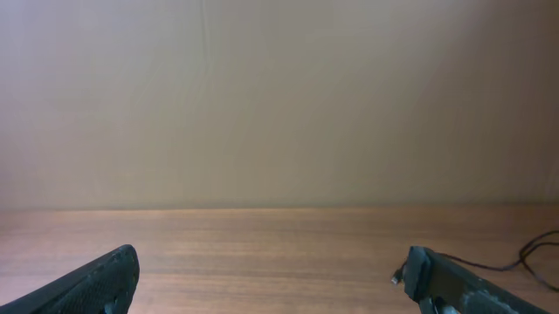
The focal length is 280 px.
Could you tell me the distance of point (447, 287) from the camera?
2.97 inches

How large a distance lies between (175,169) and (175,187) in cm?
4.9

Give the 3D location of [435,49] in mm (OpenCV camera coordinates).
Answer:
(307, -207, 544)

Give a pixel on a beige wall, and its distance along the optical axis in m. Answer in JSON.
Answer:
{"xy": [279, 104], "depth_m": 0.612}

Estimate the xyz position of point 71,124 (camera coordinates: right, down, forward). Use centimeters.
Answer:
(-49.9, -7.8, 68.2)

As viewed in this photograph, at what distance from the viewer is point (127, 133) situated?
26.50 inches

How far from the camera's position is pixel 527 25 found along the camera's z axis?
0.514m

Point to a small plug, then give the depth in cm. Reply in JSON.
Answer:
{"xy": [396, 279], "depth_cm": 42.2}

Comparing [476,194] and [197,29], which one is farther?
[476,194]

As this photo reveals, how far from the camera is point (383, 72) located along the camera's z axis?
1.867 ft

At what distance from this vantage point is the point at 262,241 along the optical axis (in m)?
0.550

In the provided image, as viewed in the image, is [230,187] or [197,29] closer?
[197,29]

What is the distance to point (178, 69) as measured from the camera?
24.06 inches

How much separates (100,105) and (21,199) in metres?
0.387

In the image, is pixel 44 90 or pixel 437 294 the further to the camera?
pixel 44 90

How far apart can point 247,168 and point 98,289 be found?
0.597m

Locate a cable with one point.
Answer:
(524,256)

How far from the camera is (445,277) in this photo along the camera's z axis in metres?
0.077

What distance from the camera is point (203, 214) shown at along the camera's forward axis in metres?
0.672

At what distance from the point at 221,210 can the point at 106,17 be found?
489mm
